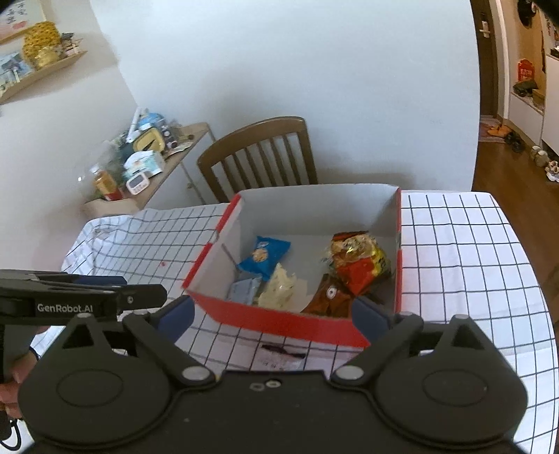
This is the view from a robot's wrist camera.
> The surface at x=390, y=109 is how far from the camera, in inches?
I'd estimate 36.8in.
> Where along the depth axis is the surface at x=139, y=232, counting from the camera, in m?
0.711m or so.
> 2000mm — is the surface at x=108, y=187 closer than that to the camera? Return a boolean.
true
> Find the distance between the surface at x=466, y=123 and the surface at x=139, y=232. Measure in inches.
Somewhere around 53.9in.
